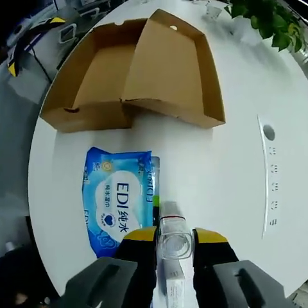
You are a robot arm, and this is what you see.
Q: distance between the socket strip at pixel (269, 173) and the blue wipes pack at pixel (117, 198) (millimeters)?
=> 302 millimeters.
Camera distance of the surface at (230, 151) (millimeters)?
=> 225 millimeters.
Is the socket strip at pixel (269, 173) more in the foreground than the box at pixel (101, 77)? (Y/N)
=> Y.
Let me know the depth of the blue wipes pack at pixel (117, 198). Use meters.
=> 0.18 meters.
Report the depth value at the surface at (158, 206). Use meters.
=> 0.21 meters.
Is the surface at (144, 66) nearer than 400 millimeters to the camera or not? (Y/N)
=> Y.
